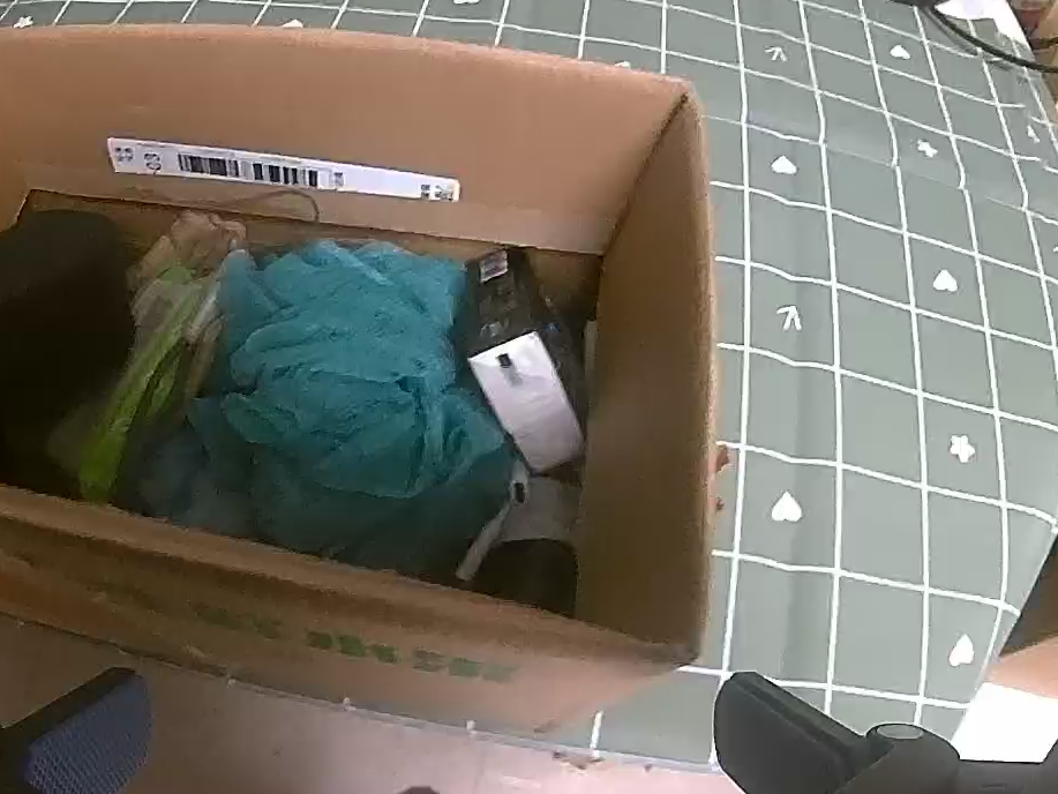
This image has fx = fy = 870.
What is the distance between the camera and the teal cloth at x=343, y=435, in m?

0.266 meters.

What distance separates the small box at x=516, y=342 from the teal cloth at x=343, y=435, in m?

0.061 meters.

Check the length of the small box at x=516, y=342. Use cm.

8.1 centimeters.

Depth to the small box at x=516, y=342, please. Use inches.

10.4 inches.

